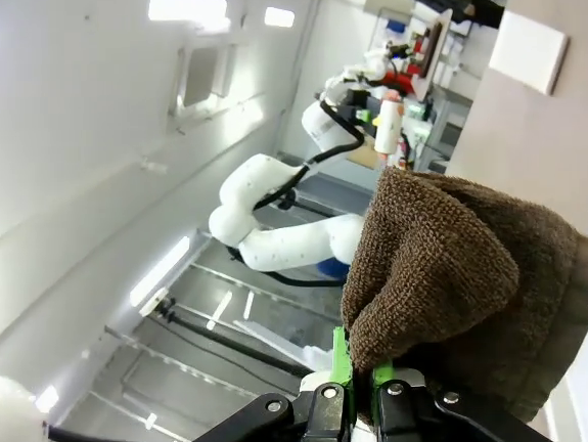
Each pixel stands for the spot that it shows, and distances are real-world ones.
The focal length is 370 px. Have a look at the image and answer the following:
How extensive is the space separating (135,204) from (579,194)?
280.2 centimetres

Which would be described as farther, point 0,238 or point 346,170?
point 346,170

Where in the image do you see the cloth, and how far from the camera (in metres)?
(457, 279), 0.094 metres

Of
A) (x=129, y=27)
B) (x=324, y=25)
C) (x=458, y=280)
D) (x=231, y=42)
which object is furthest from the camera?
(x=324, y=25)

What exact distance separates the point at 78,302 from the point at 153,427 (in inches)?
44.04

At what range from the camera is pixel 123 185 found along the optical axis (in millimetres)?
2436

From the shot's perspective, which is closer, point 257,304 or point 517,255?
point 517,255

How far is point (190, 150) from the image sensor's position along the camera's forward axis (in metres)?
3.284

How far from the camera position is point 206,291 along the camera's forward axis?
12.238 ft

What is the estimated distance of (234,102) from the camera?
12.538ft

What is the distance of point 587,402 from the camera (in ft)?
0.685

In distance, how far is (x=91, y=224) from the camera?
221.3 cm

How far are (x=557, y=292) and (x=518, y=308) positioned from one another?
1.5cm

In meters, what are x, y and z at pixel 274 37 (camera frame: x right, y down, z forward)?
(-0.226, -2.222, 4.149)

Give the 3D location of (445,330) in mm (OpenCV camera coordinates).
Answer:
(44, 32, 99)

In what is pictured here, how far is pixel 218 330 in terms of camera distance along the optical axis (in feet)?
11.268

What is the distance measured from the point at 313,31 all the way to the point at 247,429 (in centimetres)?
626.0

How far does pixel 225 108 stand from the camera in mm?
3658
